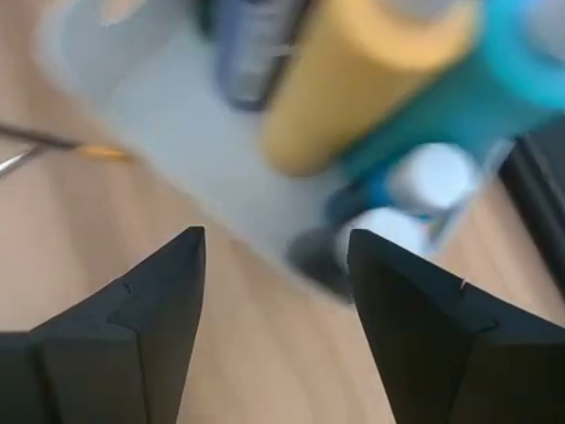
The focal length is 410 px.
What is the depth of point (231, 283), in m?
0.241
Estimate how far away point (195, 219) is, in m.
0.245
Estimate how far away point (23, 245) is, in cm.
23.0
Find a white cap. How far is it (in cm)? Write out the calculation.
Pixel: (430, 180)
Edge pixels: (403, 208), (461, 150)
Size in pixels = sqrt((461 - 403)**2 + (208 - 150)**2) = 82 px
True size ~ 3.4 cm
Depth = focal length * true size / size in pixels = 410 * 3.4 / 82 = 17.0 cm
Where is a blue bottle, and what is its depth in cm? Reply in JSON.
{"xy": [536, 73], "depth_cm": 13.5}
